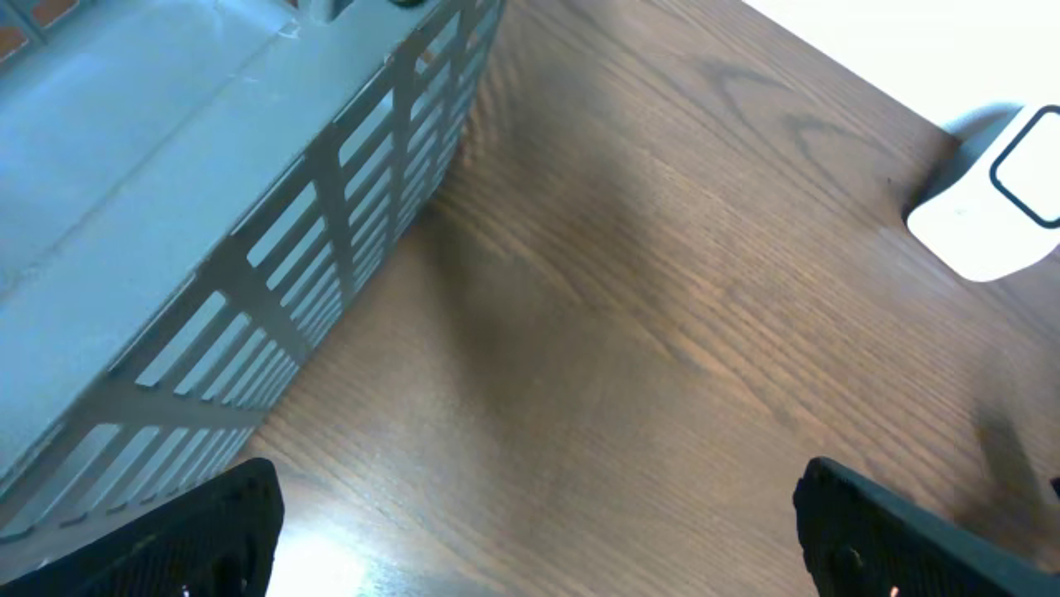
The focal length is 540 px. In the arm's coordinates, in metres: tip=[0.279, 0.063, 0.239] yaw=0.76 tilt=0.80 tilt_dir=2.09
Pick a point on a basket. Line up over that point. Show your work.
Basket: pixel (174, 304)
Where the gripper would land: (433, 479)
Offset right in the image ≈ -0.072 m
Offset up in the image ≈ 0.036 m
Image right, in the arm's axes = (cos(yaw), sin(yaw)) = (cos(0.76), sin(0.76)) = (0.725, 0.689)
Image up, in the arm's axes = (-sin(yaw), cos(yaw)) = (-0.689, 0.725)
Move = offset right · image right + offset up · image up = -0.072 · (0.725, 0.689) + 0.036 · (-0.689, 0.725) = (-0.077, -0.024) m
New position = tip + move = (0.279, 0.063) + (-0.077, -0.024) = (0.202, 0.039) m
Length of the move = √((-0.077)² + (-0.024)²) = 0.081 m
Lined up to begin with (within 0.02 m)? 0.081 ≥ 0.02, so no
